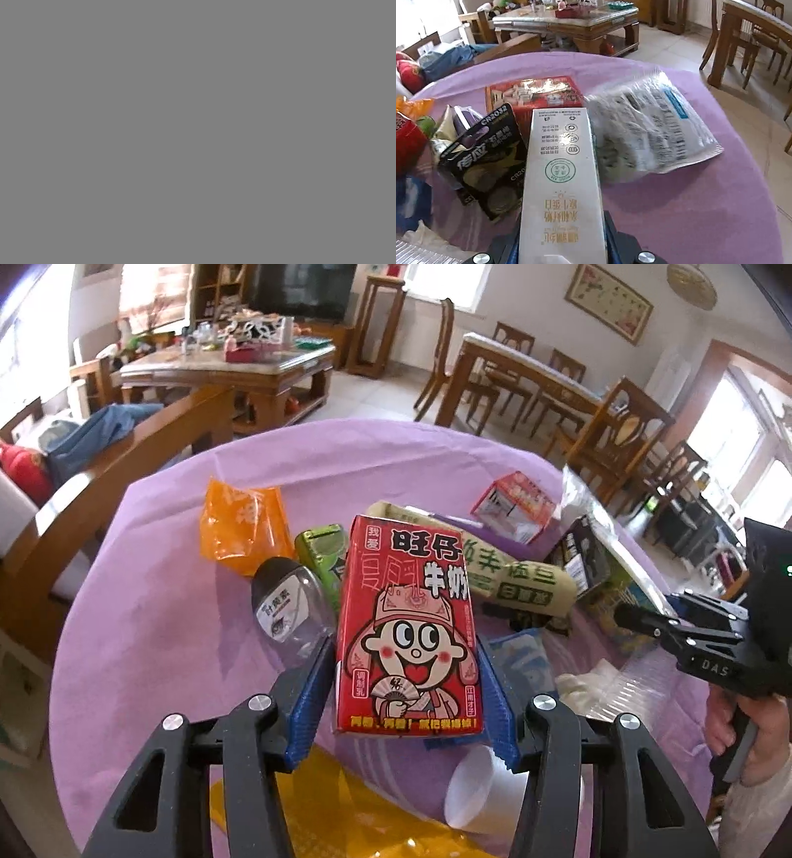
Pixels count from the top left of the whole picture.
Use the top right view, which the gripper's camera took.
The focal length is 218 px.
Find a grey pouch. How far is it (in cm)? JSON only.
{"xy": [647, 130], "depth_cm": 15.9}
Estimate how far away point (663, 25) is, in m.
2.282
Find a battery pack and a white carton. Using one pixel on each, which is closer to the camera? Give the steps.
Battery pack: at (488, 162), depth ≈ 14.0 cm
White carton: at (562, 197), depth ≈ 10.1 cm
Depths: 10.1 < 14.0
Closer to the camera: white carton
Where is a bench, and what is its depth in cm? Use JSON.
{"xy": [693, 211], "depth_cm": 13.3}
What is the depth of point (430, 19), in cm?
231.3
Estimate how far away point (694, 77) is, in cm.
25.0
